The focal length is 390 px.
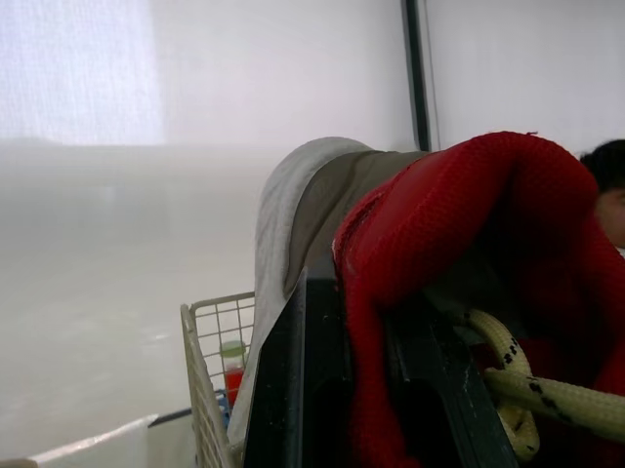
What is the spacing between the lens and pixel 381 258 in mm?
63

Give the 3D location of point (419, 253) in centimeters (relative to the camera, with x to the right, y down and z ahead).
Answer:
(1.6, 0.3, 6.1)

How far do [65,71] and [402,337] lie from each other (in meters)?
0.826

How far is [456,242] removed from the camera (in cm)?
6.2

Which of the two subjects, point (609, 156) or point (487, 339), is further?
point (609, 156)

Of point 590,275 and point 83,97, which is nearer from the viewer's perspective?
point 590,275

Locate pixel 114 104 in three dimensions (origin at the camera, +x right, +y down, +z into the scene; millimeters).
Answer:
(-378, -241, 714)

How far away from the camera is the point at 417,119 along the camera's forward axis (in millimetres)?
1020

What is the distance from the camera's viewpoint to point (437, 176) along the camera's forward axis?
63 millimetres

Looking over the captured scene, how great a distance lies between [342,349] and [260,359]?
0.045ft

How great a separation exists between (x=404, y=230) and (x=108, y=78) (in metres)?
0.814

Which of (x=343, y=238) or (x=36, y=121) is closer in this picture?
(x=343, y=238)

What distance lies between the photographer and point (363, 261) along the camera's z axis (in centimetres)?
6.5

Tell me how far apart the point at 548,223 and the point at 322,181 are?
115mm

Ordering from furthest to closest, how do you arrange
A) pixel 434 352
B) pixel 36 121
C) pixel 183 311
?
pixel 36 121 → pixel 183 311 → pixel 434 352

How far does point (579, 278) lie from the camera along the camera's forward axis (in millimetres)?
73

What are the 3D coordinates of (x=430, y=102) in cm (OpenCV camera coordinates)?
(31.0, -35.8, 105.1)

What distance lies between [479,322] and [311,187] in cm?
11.4

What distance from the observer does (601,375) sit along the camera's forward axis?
69mm

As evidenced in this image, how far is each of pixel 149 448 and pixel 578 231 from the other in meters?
0.539

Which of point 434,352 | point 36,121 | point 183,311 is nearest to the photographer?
point 434,352

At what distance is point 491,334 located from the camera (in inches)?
2.91

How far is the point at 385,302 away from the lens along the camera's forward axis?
0.213 ft
